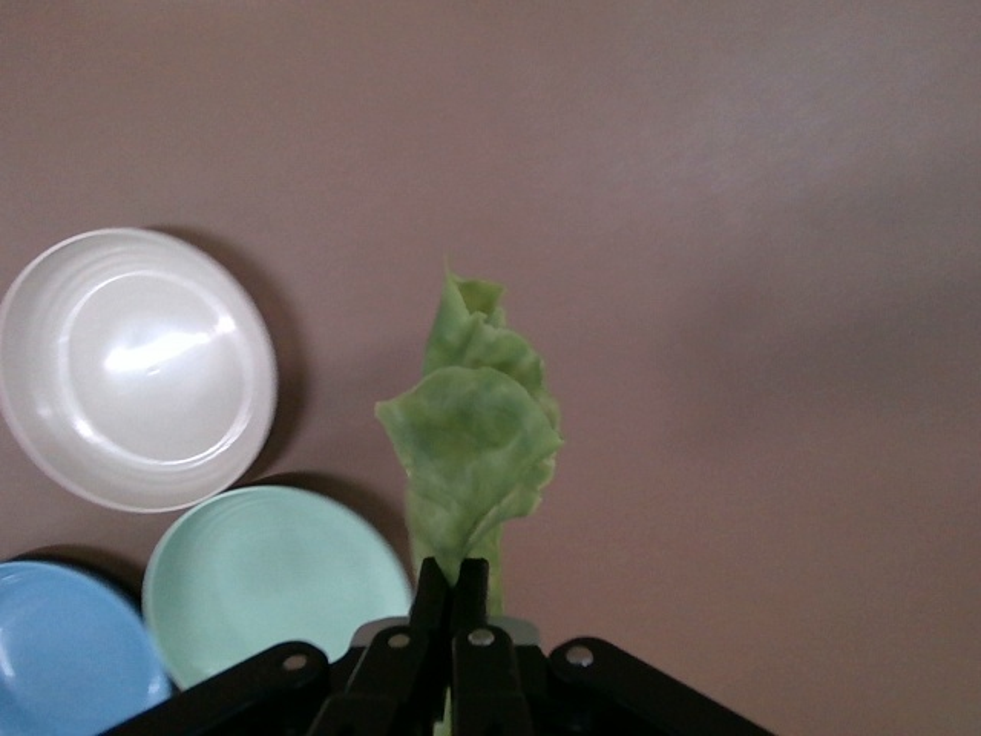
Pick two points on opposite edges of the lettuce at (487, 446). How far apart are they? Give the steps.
Physical span ≈ 4.6 cm
Opposite edges: (376, 405), (552, 471)
Apparent span = √((552 - 376)² + (471 - 405)²) = 188 px
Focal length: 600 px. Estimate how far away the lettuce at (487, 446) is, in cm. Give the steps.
Depth = focal length × physical span / apparent span = 600 × 4.6 / 188 = 14.7 cm
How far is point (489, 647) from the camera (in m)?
0.113
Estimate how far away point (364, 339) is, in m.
0.413
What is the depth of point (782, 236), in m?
0.385
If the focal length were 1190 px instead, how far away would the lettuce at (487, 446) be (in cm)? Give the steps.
Depth = focal length × physical span / apparent span = 1190 × 4.6 / 188 = 29.1 cm
